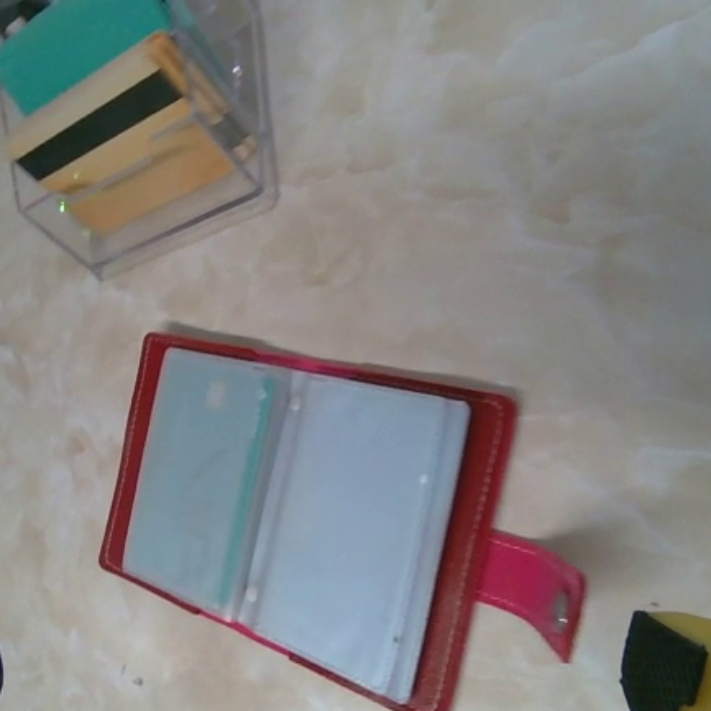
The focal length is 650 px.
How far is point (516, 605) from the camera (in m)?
0.188
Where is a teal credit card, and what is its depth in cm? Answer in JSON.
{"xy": [212, 434], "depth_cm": 25.0}
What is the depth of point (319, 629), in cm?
21.7
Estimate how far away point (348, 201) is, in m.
0.242
